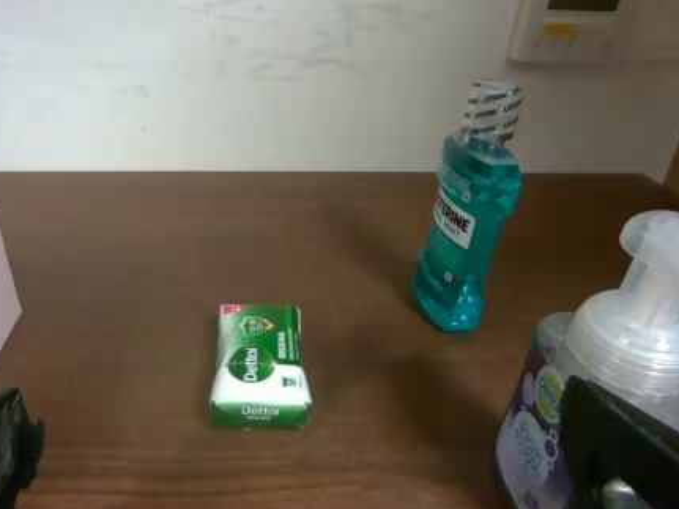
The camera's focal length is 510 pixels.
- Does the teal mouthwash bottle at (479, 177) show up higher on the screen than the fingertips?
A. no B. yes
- B. yes
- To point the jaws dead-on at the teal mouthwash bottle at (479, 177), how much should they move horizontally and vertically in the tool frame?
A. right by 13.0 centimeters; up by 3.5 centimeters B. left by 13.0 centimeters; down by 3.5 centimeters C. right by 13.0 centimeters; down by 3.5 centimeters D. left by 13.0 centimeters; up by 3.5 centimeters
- C. right by 13.0 centimeters; down by 3.5 centimeters
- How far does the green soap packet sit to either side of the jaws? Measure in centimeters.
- left by 0.9 centimeters
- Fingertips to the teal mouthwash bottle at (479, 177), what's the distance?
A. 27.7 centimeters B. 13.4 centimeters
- A. 27.7 centimeters
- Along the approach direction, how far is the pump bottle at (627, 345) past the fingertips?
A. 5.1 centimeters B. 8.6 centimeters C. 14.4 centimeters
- B. 8.6 centimeters
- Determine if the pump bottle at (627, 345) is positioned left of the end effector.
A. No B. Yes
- A. No
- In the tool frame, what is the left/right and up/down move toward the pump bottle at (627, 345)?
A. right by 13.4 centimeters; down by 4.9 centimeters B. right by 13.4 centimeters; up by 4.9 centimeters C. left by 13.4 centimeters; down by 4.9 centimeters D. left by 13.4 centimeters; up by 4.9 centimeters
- A. right by 13.4 centimeters; down by 4.9 centimeters
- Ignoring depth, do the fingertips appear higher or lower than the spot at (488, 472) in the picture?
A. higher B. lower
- A. higher
